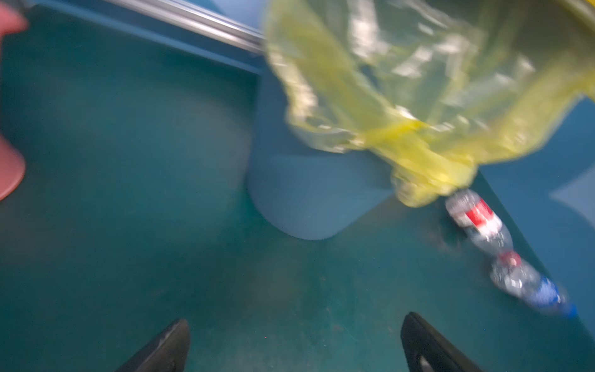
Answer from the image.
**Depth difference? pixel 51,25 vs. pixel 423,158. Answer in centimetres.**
22.5 centimeters

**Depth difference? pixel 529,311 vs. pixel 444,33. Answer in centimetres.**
31.3 centimeters

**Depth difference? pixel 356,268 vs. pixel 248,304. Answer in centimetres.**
8.4 centimeters

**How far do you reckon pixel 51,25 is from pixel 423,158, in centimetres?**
58.3 centimeters

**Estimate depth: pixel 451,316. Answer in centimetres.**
34.2 centimeters

